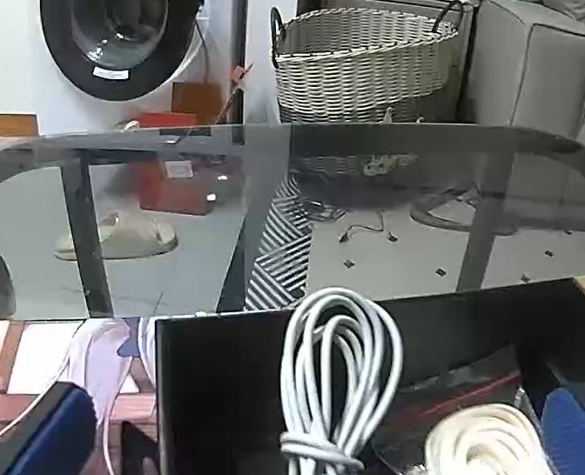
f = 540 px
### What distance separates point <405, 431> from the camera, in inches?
Close to 8.5 inches.

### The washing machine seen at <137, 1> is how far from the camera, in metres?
1.312 metres from the camera.

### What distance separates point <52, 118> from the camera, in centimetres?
Somewhere near 143.6 centimetres.

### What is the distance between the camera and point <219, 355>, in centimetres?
Approximately 19.0 centimetres.

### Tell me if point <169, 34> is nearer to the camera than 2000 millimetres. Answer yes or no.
yes

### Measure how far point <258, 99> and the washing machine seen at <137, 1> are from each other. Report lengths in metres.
That's roughly 0.438 metres.

